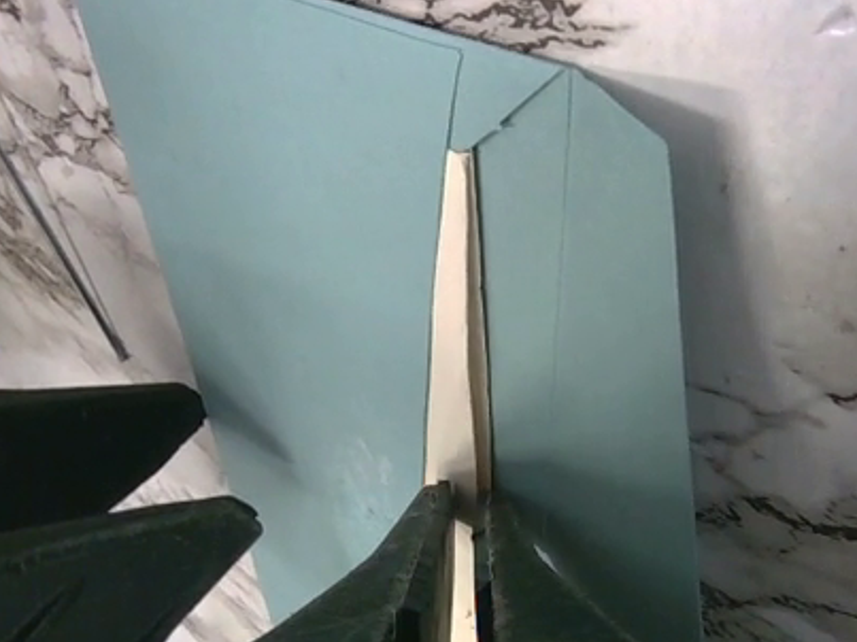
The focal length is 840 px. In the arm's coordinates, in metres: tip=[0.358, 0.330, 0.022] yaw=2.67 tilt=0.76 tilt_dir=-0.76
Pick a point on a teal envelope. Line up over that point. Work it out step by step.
Teal envelope: pixel (290, 120)
Spot straight below the gripper: (471, 501)
Error right in the image ~ -0.037 m
Error up in the image ~ 0.061 m
Image right, in the arm's axes = (cos(yaw), sin(yaw)) = (cos(2.67), sin(2.67)) = (-0.891, 0.454)
Image up, in the arm's axes = (-sin(yaw), cos(yaw)) = (-0.454, -0.891)
Move = error right * image right + error up * image up = -0.037 * (-0.891, 0.454) + 0.061 * (-0.454, -0.891) = (0.005, -0.071) m
Target = tip + move = (0.358, 0.330) + (0.005, -0.071) = (0.363, 0.259) m
Length of the move = sqrt(0.005**2 + (-0.071)**2) = 0.071 m
Lined up before moving (within 0.02 m)? 0.071 >= 0.02, so no
